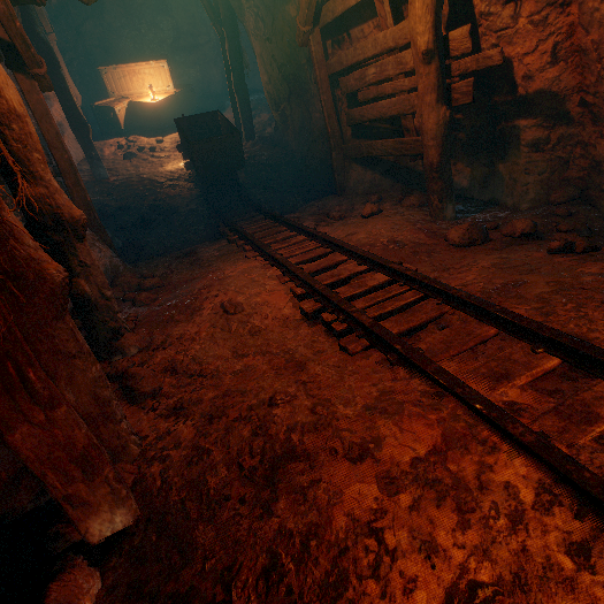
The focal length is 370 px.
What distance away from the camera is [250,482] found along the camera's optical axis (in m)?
1.82

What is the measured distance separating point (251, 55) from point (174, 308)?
14017 millimetres

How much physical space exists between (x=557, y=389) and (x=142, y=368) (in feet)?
9.26

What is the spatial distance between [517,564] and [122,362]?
117 inches

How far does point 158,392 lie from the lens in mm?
2846

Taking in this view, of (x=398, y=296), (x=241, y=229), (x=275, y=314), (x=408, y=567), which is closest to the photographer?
(x=408, y=567)

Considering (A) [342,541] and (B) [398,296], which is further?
(B) [398,296]

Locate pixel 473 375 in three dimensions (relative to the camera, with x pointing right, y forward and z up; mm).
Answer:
(968, 2068, -408)

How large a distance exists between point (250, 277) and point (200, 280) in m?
0.81

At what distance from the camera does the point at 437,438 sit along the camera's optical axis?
169 cm

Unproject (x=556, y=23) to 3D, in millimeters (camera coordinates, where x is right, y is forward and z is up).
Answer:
(2421, 3335, 2655)

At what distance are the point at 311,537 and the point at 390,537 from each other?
1.01 ft

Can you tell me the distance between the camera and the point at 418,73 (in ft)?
13.5

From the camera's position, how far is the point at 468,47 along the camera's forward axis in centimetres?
370

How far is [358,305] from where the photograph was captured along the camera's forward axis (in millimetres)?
3077

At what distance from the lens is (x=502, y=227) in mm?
4176

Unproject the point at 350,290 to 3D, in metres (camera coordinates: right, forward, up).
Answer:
(0.45, 3.36, 0.12)

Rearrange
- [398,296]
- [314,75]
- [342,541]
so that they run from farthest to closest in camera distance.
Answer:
1. [314,75]
2. [398,296]
3. [342,541]

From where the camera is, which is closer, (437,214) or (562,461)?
(562,461)

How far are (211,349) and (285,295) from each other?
3.04 feet

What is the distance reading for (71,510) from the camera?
174 centimetres

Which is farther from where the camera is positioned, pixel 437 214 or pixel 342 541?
pixel 437 214

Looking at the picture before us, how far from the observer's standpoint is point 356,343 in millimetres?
2595
